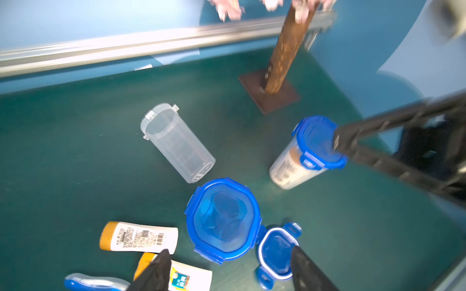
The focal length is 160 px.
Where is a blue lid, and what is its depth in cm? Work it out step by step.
Pixel: (314, 129)
Edge pixels: (310, 117), (327, 168)
Span in the image = sqrt((327 - 310)^2 + (168 - 117)^2) = 54 px
Real span: about 8.0 cm
Distance from the camera = focal length * real span / span in the image = 160 * 8.0 / 54 = 23.7 cm
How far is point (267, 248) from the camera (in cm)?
31.1
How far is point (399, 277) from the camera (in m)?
0.333
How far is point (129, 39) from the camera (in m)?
0.353
